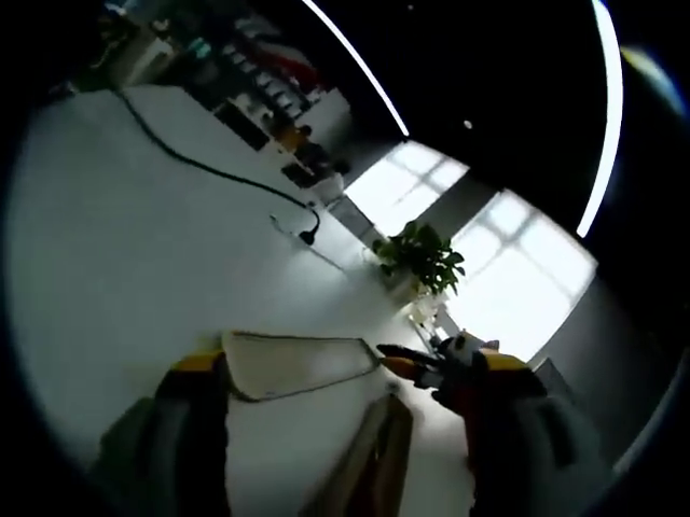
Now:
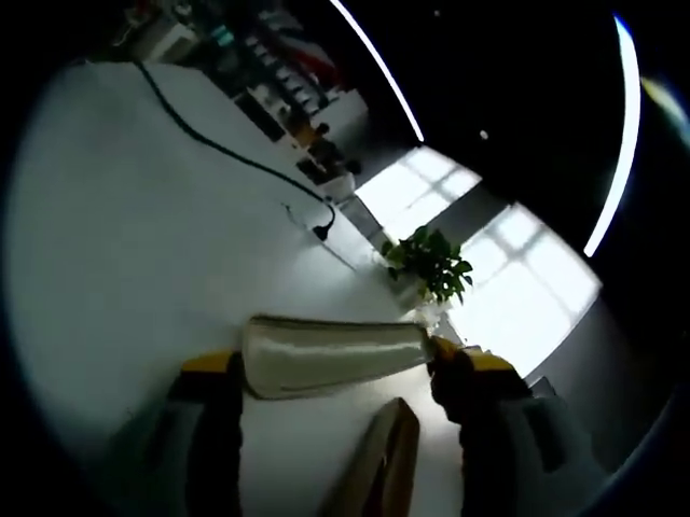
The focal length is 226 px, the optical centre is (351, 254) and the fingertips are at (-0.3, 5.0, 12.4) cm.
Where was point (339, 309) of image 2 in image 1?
[329, 312]
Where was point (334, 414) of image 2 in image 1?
[323, 410]
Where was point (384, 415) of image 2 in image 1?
[375, 411]
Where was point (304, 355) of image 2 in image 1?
[292, 359]
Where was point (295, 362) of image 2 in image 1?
[283, 365]
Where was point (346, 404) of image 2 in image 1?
[336, 400]
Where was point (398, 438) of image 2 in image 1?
[390, 434]
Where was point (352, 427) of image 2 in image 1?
[341, 422]
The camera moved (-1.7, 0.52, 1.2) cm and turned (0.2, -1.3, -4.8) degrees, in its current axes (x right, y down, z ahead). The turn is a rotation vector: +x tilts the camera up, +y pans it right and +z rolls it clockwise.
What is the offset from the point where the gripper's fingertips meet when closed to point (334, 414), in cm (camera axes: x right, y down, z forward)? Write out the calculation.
Same point in image 1: (323, 410)
Lens distortion: too large to triangulate
Depth ≈ 14.9 cm
Right of the camera ≈ -1.4 cm
Down from the camera ≈ 12.9 cm
From the fingertips = (right, down, depth) - fingertips = (-1.4, 12.9, 14.9) - (-0.3, 5.0, 12.4) = (-1.1, 7.9, 2.5) cm
Between the fingers? no
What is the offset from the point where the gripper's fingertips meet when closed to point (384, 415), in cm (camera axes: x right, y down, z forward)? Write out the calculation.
Same point in image 1: (375, 411)
Lens distortion: too large to triangulate
Depth ≈ 18.7 cm
Right of the camera ≈ 3.4 cm
Down from the camera ≈ 16.5 cm
From the fingertips = (right, down, depth) - fingertips = (3.4, 16.5, 18.7) - (-0.3, 5.0, 12.4) = (3.7, 11.5, 6.3) cm
Between the fingers? no
